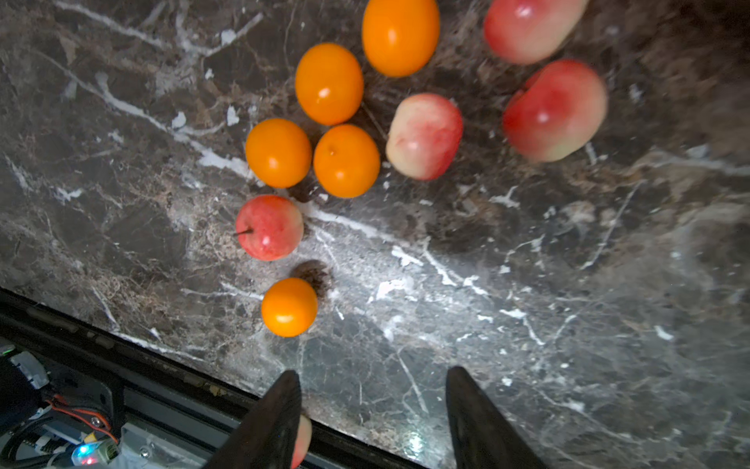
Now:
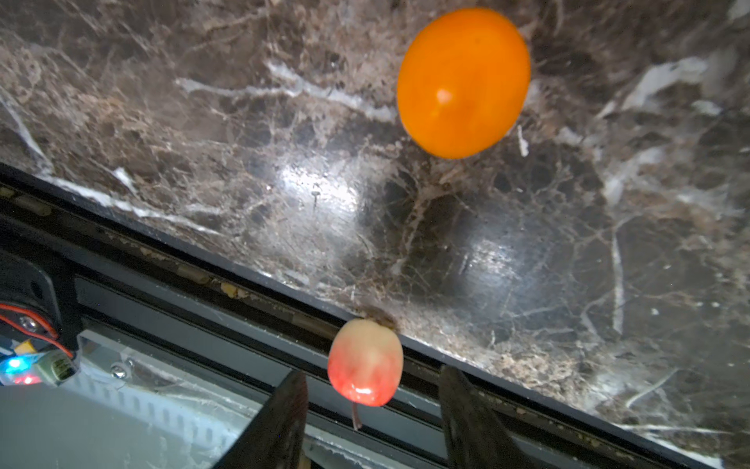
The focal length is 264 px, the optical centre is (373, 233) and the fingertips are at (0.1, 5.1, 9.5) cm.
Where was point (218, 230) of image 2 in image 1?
[203, 359]
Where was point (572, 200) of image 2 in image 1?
[372, 339]
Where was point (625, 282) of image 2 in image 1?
[416, 382]
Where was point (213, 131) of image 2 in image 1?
[198, 310]
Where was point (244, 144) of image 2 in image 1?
[213, 316]
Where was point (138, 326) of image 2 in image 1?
[158, 419]
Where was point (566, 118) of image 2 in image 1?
[354, 303]
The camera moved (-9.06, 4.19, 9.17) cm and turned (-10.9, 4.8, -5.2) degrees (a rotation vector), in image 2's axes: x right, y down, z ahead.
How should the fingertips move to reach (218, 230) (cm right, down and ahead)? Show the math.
Match in image 1: (203, 359)
Lens distortion: small, but non-square pixels can throw off triangulation
Depth ≈ 12.1 cm
Right of the camera = (x − centre x) × depth / focal length = (218 − 373) × 12.1 / 264 = -7.1 cm
Down from the camera = (y − centre y) × depth / focal length = (230 − 233) × 12.1 / 264 = -0.1 cm
Offset = (right, down, depth) − fingertips = (-7.1, -0.1, 12.1) − (0.1, 5.1, 9.5) = (-7.2, -5.2, 2.6) cm
If I closed now, would that point be between the fingertips? no
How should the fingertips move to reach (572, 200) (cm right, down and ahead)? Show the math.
Match in image 1: (372, 339)
Lens distortion: small
Corrected for the turn = (372, 339) rotated by (10.9, -4.8, 5.2) degrees = (344, 283)
Parallax in x = 344 − 572 = -228 px
Pixels from centre = 344 − 373 = -29 px
Depth = (focal length × move right − pixels from centre × move ahead) / parallax = (264 × (-9.06) − (-29) × 9.17) / (-228) = (-2391.84 − (-265.93)) / (-228) = -2125.91 / (-228) = 9.3 cm
Right of the camera = (x − centre x) × depth / focal length = (572 − 373) × 9.3 / 264 = 7.0 cm
Down from the camera = (y − centre y) × depth / focal length = (200 − 233) × 9.3 / 264 = -1.2 cm
Offset = (right, down, depth) − fingertips = (7.0, -1.2, 9.3) − (0.1, 5.1, 9.5) = (6.9, -6.3, -0.2) cm
If I closed now, would that point be between the fingertips? no
